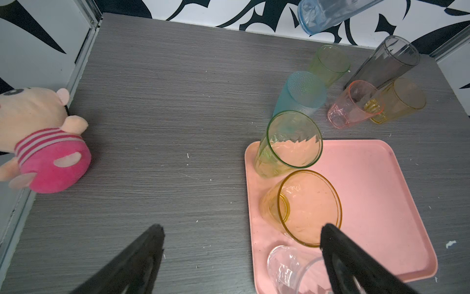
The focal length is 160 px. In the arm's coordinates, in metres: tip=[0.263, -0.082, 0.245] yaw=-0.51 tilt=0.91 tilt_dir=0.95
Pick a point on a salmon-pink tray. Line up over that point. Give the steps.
Salmon-pink tray: at (382, 223)
Spot straight below the gripper: (220, 226)
Gap right in the picture ≈ 0.345 m
Gap up in the picture ≈ 0.004 m
Picture right, in the arm's axes = (cos(yaw), sin(yaw)) = (cos(-0.51), sin(-0.51)) = (0.873, -0.488)
Picture up, in the arm's axes = (-sin(yaw), cos(yaw)) = (0.488, 0.873)
Move = gap right * picture right + gap up * picture up = 0.345 * (0.873, -0.488) + 0.004 * (0.488, 0.873) = (0.303, -0.165) m
Goal = tip + move = (0.263, -0.082) + (0.303, -0.165) = (0.566, -0.247) m
Distance to move = sqrt(0.303^2 + (-0.165)^2) = 0.345 m
Lined up to begin with (within 0.02 m)? 0.345 >= 0.02, so no
